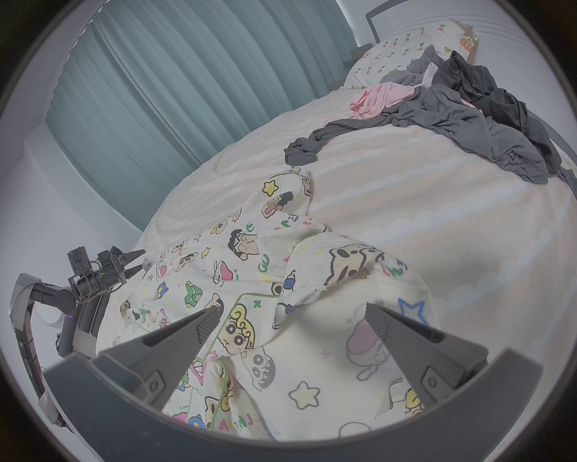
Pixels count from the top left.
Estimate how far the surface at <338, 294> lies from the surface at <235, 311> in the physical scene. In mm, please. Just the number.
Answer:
97
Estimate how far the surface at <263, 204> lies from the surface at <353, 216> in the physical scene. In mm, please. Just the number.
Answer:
117
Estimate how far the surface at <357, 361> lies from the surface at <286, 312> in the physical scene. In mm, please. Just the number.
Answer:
66
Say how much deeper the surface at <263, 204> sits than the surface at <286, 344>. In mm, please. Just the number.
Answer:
91
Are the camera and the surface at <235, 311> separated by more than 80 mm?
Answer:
yes
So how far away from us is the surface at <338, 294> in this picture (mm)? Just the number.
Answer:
125
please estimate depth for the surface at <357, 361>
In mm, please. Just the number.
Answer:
87
